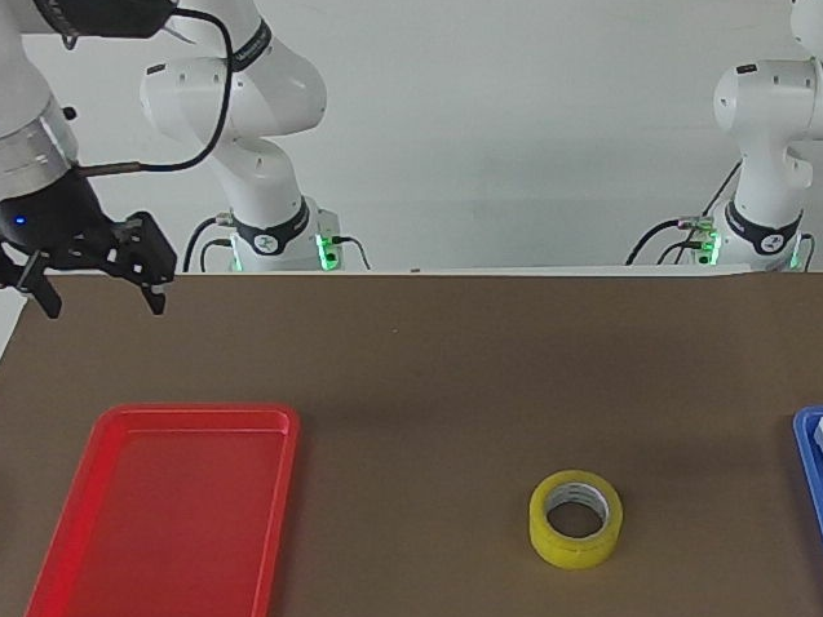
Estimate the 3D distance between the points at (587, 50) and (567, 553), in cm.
114.1
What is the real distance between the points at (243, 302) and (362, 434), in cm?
32.0
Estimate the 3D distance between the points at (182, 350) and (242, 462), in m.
0.233
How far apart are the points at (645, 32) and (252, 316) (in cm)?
98.0
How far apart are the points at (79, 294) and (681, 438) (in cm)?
92.5
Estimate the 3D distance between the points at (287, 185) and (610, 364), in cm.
57.5
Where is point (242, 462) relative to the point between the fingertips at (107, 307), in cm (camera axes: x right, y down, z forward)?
1.2, 15.4, 30.9
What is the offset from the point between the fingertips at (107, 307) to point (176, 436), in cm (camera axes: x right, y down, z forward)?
-8.2, 12.1, 32.9
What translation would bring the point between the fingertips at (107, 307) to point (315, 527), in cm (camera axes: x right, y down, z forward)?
12.0, 23.2, 26.2
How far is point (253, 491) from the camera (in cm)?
100.5
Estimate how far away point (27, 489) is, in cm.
100.2
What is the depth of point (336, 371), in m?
1.130
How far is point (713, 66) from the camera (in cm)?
163.0
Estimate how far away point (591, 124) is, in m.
1.747
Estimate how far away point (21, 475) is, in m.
1.014
